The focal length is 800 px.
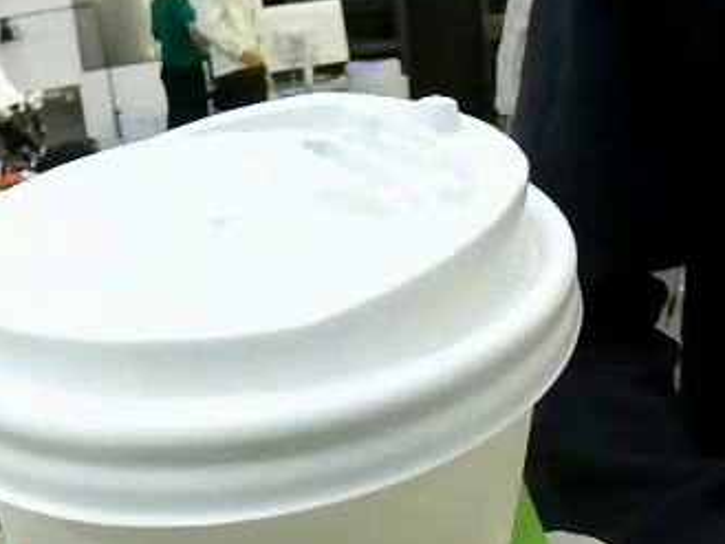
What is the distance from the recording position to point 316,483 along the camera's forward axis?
0.230 ft

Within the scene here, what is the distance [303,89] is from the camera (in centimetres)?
515.8

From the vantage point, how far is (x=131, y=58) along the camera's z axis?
18.789 feet

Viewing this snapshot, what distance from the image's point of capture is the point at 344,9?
6389 millimetres

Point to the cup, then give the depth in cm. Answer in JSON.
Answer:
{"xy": [243, 388], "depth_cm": 6.9}

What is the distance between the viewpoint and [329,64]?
5.181 m

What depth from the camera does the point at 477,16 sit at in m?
6.679

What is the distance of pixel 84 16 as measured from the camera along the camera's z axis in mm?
5540

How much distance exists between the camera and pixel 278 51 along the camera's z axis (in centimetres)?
492.5
